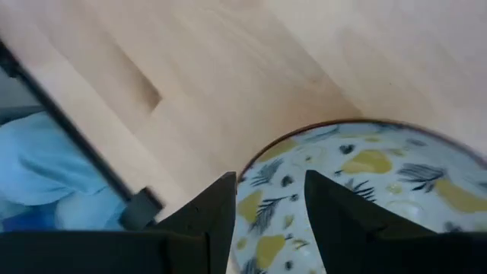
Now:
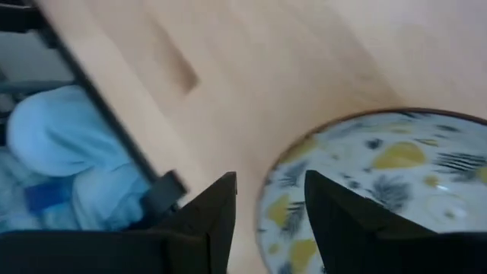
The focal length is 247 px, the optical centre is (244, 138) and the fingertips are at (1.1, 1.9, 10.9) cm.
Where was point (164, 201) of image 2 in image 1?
[142, 219]
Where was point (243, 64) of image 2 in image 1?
[200, 77]
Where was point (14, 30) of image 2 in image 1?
out of view
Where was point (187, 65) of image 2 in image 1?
[149, 83]
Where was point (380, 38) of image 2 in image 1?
[323, 45]
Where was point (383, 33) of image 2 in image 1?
[324, 40]
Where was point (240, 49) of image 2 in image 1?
[196, 63]
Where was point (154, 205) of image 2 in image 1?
[133, 224]
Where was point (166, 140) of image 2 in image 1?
[137, 158]
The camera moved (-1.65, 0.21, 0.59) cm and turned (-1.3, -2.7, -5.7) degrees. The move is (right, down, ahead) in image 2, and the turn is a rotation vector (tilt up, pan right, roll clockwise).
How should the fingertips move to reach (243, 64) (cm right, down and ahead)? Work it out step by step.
In image 1: (200, 77)
Lens distortion: small
Corrected for the turn = (200, 77) rotated by (1.3, 2.7, 5.7) degrees = (218, 68)
Parallax in x = 218 − 243 = -25 px
Pixels from centre = 218 − 244 = -26 px
Depth = (focal length × move right − pixels from centre × move ahead) ÷ parallax = (247 × (-1.65) − (-26) × 0.59) ÷ (-25) = (-407.55 − (-15.34)) ÷ (-25) = -392.21 ÷ (-25) = 15.7 cm
Right of the camera = (x − centre x) × depth ÷ focal length = (243 − 244) × 15.7 ÷ 247 = -0.1 cm
Down from the camera = (y − centre y) × depth ÷ focal length = (64 − 138) × 15.7 ÷ 247 = -4.7 cm
From the fingertips = (right, down, depth) − fingertips = (-0.1, -4.7, 15.7) − (1.1, 1.9, 10.9) = (-1.2, -6.6, 4.8) cm
Is that point where the fingertips would close? no
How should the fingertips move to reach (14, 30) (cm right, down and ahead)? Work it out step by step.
In image 1: out of view, so can't triangulate
Estimated depth ≈ 21.5 cm
Right of the camera ≈ -20.2 cm
Down from the camera ≈ -9.6 cm
From the fingertips = (right, down, depth) − fingertips = (-20.2, -9.6, 21.5) − (1.1, 1.9, 10.9) = (-21.3, -11.5, 10.6) cm
Is that point where the fingertips would close? no
